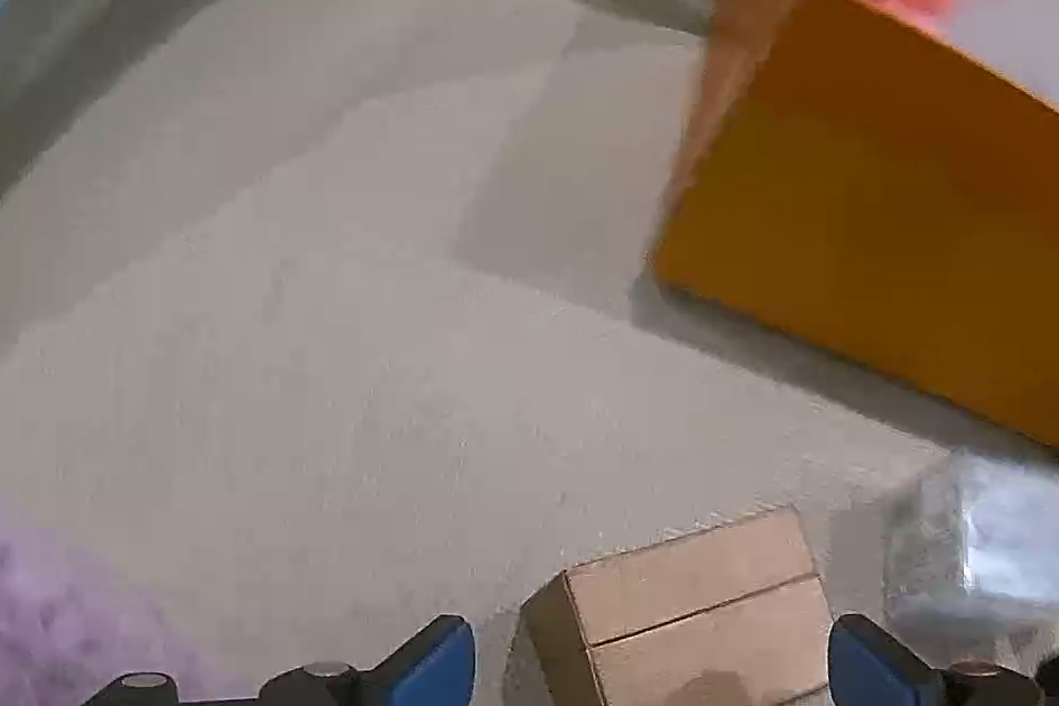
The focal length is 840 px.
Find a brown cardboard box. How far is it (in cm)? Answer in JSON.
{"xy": [681, 638], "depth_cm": 18.6}
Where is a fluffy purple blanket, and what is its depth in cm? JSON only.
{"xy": [16, 623], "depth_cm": 17.3}
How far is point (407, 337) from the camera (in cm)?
25.0
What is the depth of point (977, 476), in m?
0.24
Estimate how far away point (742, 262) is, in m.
0.28
